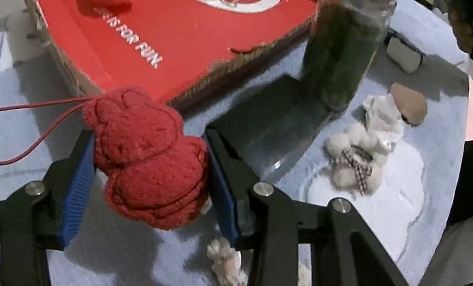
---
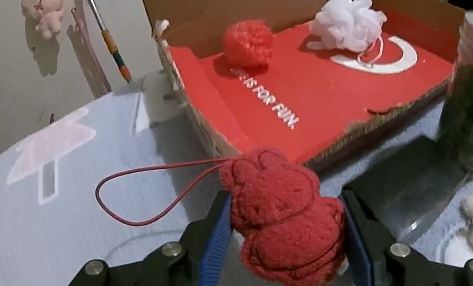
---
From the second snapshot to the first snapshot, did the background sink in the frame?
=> no
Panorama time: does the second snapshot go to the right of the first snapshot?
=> no
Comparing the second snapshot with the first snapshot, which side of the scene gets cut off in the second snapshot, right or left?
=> right
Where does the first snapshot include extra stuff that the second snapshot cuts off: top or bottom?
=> bottom
